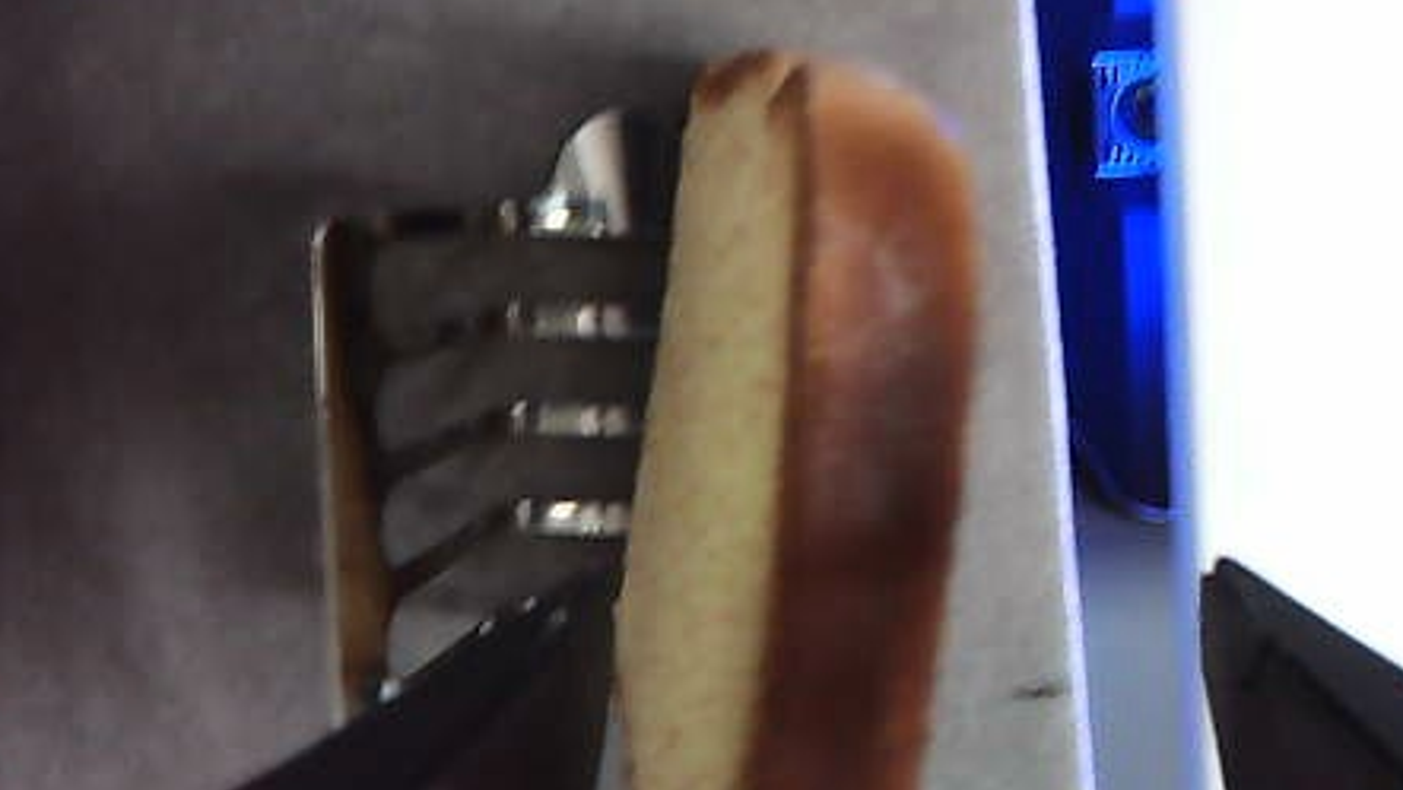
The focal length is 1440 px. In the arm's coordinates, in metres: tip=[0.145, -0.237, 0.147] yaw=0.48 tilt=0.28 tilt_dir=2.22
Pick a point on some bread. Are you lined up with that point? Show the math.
Bread: at (807, 512)
Spot straight below the gripper: (913, 582)
Offset right in the image ≈ -0.010 m
Offset up in the image ≈ 0.007 m
Image right, in the arm's axes = (cos(yaw), sin(yaw)) = (cos(0.48), sin(0.48)) = (0.887, 0.462)
Image up, in the arm's axes = (-sin(yaw), cos(yaw)) = (-0.462, 0.887)
Move = offset right * image right + offset up * image up = -0.010 * (0.887, 0.462) + 0.007 * (-0.462, 0.887) = (-0.012, 0.002) m
Goal = tip + move = (0.145, -0.237) + (-0.012, 0.002) = (0.133, -0.235) m
Distance to move = sqrt((-0.012)^2 + 0.002^2) = 0.012 m
Lined up (within 0.02 m)? 0.012 < 0.02, so yes
